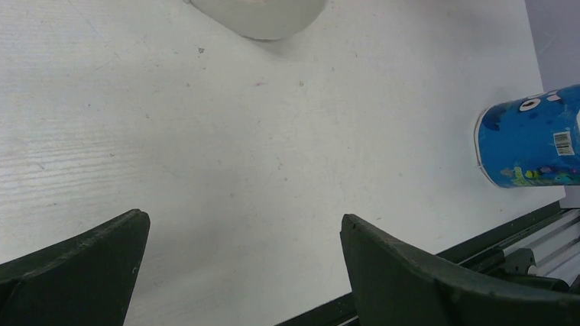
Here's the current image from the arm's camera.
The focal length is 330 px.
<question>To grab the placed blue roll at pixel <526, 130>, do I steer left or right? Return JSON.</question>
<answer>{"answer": "right"}</answer>
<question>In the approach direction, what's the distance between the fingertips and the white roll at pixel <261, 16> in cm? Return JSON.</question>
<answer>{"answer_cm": 16.7}</answer>
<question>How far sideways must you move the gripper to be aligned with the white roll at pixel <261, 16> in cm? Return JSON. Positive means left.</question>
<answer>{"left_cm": -0.9}</answer>
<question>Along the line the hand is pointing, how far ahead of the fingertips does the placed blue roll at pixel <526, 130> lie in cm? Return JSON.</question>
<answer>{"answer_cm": 19.6}</answer>
